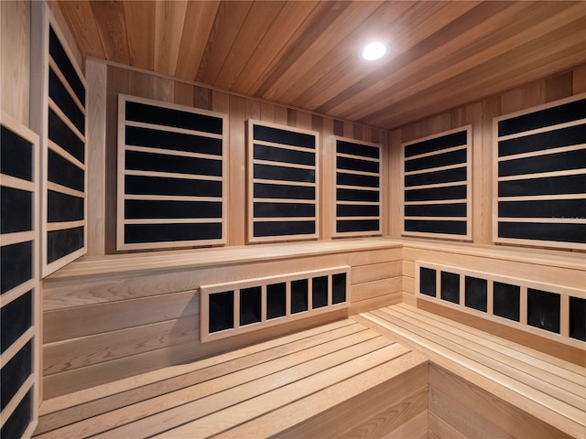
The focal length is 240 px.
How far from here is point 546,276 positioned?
1230 mm

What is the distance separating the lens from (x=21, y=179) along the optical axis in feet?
2.31

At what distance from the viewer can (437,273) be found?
5.50ft

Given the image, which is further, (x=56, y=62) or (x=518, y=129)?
(x=518, y=129)

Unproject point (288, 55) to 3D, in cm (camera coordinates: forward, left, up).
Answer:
(130, 2, 88)

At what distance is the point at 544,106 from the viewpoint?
1.50 meters

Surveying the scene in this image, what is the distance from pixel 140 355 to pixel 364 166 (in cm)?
215

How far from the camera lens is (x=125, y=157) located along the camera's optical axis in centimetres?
138

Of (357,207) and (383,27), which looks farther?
(357,207)

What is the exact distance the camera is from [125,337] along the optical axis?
3.36 ft

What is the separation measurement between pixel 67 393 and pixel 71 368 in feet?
0.33

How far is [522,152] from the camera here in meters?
1.59

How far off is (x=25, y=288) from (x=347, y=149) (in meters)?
2.14

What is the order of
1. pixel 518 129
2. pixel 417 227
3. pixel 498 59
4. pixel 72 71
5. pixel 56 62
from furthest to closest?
pixel 417 227, pixel 518 129, pixel 498 59, pixel 72 71, pixel 56 62

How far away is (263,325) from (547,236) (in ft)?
5.95

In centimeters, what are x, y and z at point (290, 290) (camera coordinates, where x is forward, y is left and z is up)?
(139, 1, -41)

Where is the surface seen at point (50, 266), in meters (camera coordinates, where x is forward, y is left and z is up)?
(0.88, 0.89, -0.17)

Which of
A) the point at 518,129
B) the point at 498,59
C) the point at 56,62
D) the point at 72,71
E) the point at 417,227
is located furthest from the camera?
the point at 417,227

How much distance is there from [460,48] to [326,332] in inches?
67.2

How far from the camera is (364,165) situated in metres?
2.30

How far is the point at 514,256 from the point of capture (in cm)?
139

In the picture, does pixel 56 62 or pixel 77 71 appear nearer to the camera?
pixel 56 62

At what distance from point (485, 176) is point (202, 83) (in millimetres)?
2102
